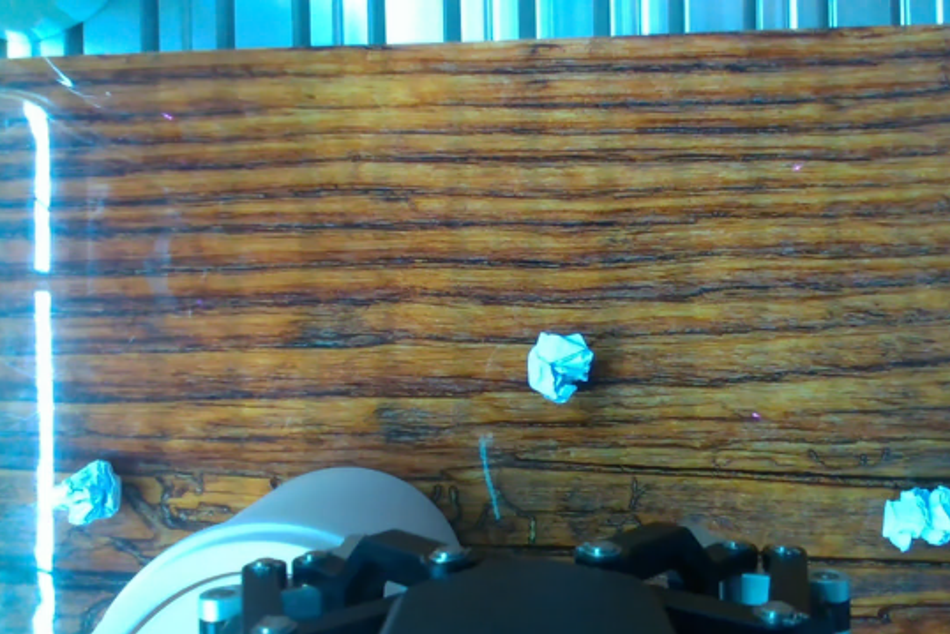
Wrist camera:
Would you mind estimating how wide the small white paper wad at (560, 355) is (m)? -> 0.032
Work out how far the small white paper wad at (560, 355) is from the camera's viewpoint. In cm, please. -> 39.9
